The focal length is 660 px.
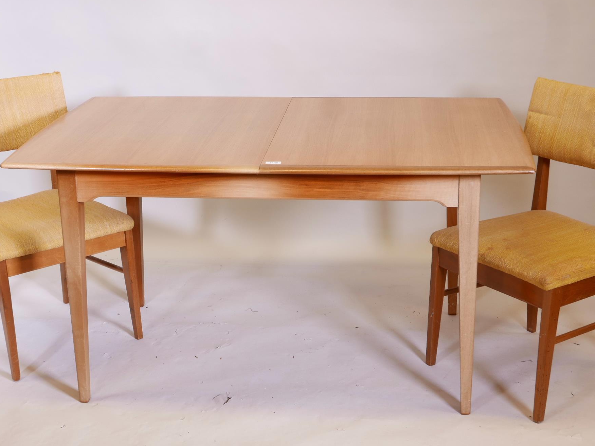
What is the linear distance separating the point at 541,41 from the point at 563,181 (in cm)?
68

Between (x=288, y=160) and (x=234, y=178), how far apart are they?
166 millimetres

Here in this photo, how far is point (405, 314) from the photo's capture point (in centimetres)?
277

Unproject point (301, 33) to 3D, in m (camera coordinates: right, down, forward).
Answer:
(0.02, -0.89, 3.12)

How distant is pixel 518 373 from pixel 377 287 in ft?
2.76

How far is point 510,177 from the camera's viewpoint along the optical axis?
10.6ft

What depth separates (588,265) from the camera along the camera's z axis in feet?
6.53

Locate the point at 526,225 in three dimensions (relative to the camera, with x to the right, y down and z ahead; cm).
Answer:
(79, 1, 228)

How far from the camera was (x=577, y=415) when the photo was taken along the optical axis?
6.82 feet

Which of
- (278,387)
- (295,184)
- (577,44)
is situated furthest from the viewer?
(577,44)

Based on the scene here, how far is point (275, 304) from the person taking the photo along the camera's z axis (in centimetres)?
286

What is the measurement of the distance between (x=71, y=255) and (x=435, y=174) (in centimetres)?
112

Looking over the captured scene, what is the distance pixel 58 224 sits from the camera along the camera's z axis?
232cm

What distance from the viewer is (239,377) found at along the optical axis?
2323 mm

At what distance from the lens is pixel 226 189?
75.4 inches

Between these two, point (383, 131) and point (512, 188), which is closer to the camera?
point (383, 131)

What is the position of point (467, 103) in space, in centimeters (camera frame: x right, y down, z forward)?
(63, -44, 244)

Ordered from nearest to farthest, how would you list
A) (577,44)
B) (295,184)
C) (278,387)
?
(295,184)
(278,387)
(577,44)

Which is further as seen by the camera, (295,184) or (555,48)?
(555,48)

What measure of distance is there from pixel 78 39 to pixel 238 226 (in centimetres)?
120

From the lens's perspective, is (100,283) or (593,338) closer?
(593,338)

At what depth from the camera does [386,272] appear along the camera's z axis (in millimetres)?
3170

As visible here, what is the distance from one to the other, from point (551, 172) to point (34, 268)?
2368mm
